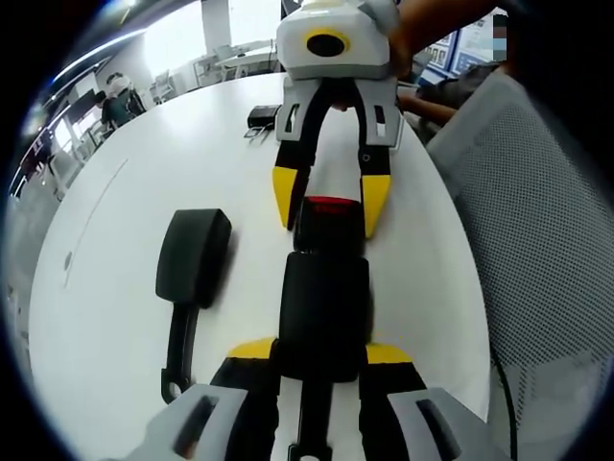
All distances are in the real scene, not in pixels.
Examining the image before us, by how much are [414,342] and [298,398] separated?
88mm

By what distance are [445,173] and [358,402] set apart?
11.06 inches

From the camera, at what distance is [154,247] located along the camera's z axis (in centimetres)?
15.7

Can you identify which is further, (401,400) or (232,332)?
(232,332)

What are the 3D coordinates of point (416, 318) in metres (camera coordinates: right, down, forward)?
(0.073, 0.053, 0.128)

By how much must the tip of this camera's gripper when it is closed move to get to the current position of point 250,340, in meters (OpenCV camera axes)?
(-0.048, 0.006, 0.006)

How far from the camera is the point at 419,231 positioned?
0.537ft

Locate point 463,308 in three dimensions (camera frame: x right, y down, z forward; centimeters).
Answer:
(12.1, 5.2, 12.9)

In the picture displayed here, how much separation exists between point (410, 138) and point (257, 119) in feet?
0.718

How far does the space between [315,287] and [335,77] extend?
0.509 ft

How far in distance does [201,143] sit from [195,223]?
0.193m

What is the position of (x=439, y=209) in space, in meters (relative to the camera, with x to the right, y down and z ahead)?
(0.126, -0.036, 0.177)

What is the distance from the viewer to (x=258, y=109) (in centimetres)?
24.0

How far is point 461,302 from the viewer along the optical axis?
132 mm

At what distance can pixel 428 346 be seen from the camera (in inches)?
4.62

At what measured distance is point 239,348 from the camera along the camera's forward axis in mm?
89

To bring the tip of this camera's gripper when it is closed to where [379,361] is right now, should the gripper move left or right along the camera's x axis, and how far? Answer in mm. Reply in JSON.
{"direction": "right", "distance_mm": 26}

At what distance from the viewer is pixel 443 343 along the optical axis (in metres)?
0.117

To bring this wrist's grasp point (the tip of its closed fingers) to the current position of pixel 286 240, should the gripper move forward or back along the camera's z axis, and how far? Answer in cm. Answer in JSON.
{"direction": "forward", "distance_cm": 4.4}

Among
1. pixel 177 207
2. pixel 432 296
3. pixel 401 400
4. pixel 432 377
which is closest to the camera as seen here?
pixel 401 400

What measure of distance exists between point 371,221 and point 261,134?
0.201 metres

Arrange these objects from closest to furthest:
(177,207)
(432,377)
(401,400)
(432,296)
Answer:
(401,400) → (432,377) → (432,296) → (177,207)

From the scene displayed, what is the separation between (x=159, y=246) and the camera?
157 mm

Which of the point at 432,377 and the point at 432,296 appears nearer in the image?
the point at 432,377

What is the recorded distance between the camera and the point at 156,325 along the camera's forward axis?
0.397 feet

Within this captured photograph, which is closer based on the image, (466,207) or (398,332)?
(398,332)

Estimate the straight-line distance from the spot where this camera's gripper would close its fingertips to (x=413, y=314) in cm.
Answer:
7.0
